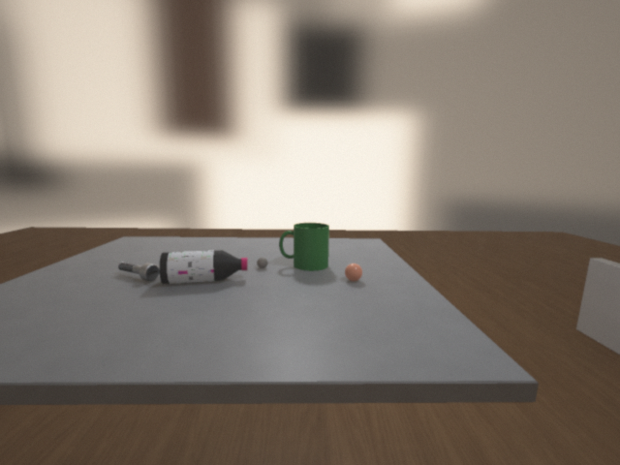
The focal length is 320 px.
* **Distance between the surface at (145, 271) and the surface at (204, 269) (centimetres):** 13.2 centimetres
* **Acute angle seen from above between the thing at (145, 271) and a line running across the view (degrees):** 25 degrees
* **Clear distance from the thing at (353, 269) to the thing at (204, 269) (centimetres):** 21.8 centimetres
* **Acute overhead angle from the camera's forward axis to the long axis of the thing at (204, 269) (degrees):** 77 degrees
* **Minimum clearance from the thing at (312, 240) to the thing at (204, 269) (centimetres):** 10.4 centimetres
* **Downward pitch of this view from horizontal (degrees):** 11 degrees
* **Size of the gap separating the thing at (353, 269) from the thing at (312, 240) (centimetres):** 8.2 centimetres
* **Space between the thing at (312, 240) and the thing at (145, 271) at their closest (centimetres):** 28.1 centimetres
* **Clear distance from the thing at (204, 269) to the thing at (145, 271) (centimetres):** 1.6 centimetres
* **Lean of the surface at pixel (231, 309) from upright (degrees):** 90 degrees
